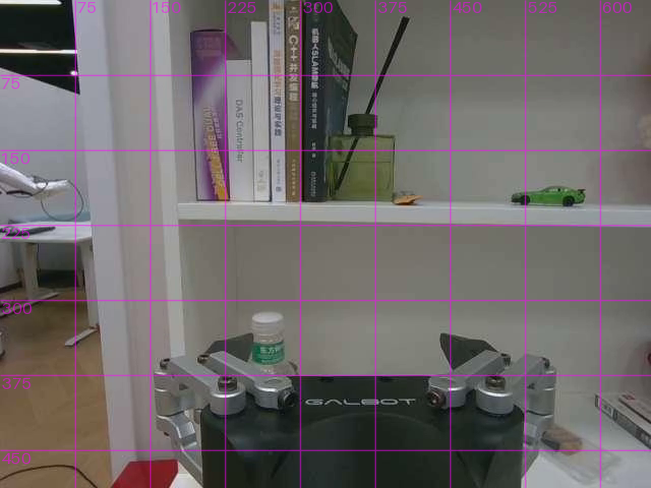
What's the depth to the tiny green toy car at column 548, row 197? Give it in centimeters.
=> roughly 48.9 cm
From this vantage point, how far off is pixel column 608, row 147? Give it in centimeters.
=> roughly 64.3 cm
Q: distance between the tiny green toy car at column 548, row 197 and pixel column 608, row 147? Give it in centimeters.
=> roughly 26.0 cm
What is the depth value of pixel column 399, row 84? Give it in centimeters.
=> roughly 64.1 cm
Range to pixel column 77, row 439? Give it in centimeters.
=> roughly 170.7 cm
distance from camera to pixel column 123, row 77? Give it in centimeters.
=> roughly 66.4 cm
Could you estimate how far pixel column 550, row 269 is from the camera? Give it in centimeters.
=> roughly 68.2 cm
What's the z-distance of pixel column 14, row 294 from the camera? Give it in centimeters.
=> roughly 356.0 cm
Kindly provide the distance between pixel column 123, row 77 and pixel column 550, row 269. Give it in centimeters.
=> roughly 79.4 cm
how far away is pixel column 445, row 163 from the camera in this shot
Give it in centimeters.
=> roughly 66.0 cm
